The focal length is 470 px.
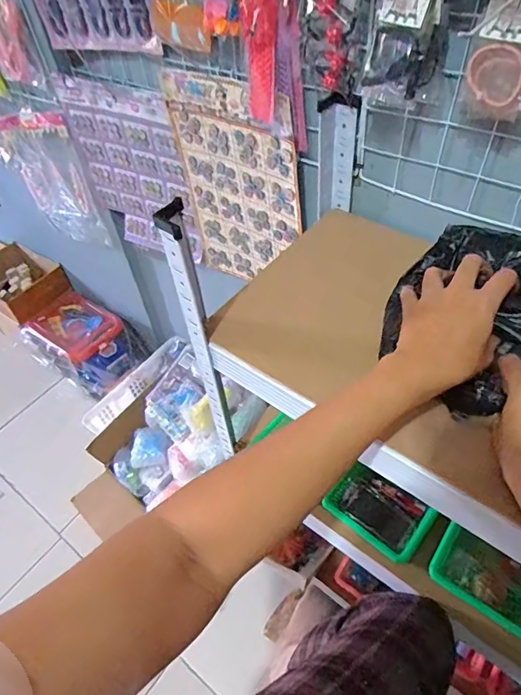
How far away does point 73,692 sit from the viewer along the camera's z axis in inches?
10.36

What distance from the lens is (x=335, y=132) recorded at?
0.592 m

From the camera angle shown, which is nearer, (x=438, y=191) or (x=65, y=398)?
(x=438, y=191)

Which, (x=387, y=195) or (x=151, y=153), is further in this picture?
(x=151, y=153)

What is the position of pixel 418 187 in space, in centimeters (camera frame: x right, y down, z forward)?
(19.6, -19.9, 58.0)

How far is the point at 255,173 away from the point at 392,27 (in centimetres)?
31.2

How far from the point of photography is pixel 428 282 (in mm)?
435

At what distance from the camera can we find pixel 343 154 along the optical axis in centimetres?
61.0

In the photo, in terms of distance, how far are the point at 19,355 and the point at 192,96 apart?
42.15 inches

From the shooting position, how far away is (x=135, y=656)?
0.283m

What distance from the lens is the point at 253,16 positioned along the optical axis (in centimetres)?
54.2

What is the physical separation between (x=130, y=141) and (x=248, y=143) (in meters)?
0.290

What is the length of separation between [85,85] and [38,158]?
279 millimetres

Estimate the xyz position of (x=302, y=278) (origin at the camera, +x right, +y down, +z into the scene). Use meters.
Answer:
(0.058, -0.095, 0.647)

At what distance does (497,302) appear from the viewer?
1.282ft

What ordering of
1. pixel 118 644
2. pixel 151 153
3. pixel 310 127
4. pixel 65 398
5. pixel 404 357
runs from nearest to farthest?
1. pixel 118 644
2. pixel 404 357
3. pixel 310 127
4. pixel 151 153
5. pixel 65 398

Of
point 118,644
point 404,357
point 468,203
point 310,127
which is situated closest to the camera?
point 118,644

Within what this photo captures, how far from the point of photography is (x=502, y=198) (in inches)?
20.74

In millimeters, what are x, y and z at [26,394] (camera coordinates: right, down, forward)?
(-731, 146, 1455)

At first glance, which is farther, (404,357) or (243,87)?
(243,87)

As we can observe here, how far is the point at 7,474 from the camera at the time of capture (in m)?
1.321

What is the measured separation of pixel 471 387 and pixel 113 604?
36.5 cm

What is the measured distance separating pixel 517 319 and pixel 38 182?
1.050 m
